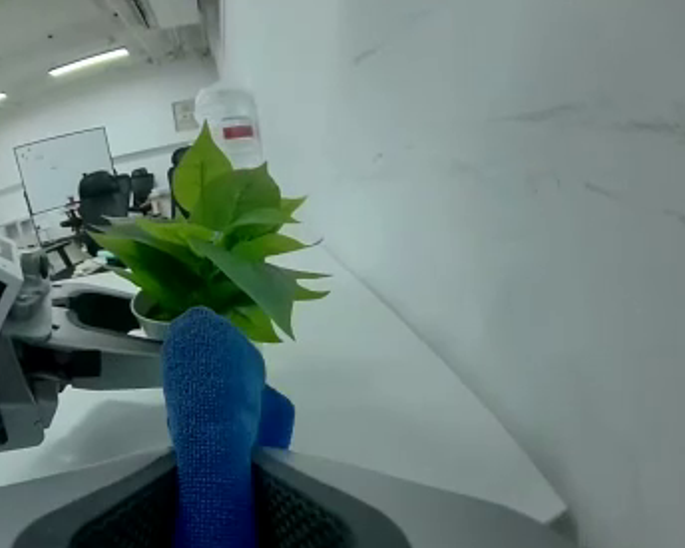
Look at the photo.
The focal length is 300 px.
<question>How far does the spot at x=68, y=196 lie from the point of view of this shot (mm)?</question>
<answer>Somewhere near 2678 mm.</answer>
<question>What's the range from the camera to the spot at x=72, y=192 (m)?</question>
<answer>About 2.710 m.</answer>
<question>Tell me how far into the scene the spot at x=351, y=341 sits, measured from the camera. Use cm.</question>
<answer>Somewhere near 33.3 cm.</answer>
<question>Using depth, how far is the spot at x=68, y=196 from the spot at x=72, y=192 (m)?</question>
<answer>0.075 m</answer>
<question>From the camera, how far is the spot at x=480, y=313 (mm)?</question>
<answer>Its depth is about 260 mm.</answer>
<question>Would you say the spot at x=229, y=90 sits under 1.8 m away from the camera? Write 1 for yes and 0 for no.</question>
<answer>1</answer>
